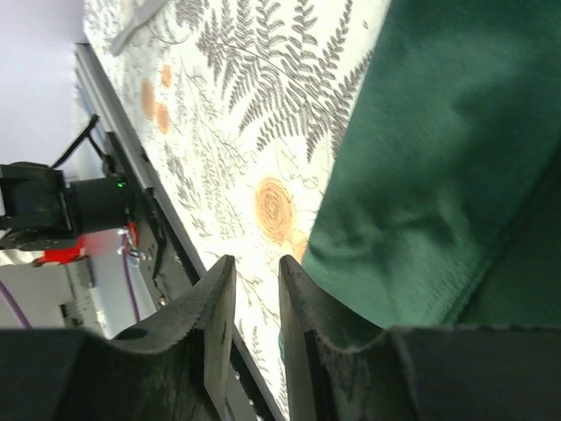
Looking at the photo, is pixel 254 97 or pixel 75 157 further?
pixel 75 157

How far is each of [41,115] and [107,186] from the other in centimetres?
33.2

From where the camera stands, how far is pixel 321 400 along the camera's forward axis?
0.187ft

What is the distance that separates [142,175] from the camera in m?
0.413

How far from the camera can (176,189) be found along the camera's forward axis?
0.344 m

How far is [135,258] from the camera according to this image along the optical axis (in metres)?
0.485

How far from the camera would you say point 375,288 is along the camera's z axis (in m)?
0.166

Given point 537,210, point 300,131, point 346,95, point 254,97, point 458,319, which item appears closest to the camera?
point 537,210

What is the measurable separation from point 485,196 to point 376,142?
45 millimetres

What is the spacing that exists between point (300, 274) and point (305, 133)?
99 mm

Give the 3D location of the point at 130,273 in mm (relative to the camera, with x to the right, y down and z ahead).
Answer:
(-216, 90, 529)

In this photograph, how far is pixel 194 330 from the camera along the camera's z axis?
2.91 inches

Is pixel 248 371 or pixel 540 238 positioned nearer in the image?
pixel 540 238

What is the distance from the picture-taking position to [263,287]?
0.252 metres

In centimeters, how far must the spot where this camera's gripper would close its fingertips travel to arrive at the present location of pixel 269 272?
9.7

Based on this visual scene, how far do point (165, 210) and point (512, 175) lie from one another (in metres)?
0.321

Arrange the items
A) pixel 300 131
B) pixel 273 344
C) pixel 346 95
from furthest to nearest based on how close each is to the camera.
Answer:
1. pixel 273 344
2. pixel 300 131
3. pixel 346 95

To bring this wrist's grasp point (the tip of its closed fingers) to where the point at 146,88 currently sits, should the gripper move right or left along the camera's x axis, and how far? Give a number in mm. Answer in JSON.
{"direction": "left", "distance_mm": 122}

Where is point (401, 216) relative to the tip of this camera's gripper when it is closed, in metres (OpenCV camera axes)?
(0.056, -0.018, 0.001)

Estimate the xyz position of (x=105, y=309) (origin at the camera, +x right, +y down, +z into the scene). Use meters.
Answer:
(-0.361, 0.203, 0.756)

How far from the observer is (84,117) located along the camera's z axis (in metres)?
0.606

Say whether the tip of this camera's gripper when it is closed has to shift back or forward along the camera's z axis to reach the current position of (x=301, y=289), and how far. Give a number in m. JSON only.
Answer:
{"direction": "back", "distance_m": 0.046}

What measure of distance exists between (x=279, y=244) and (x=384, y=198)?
0.089m

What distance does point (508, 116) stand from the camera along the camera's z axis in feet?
0.384

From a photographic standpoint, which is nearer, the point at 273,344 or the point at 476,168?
the point at 476,168

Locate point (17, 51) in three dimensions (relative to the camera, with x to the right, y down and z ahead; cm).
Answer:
(-39.3, -23.8, 54.2)

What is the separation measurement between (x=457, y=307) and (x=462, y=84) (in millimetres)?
77
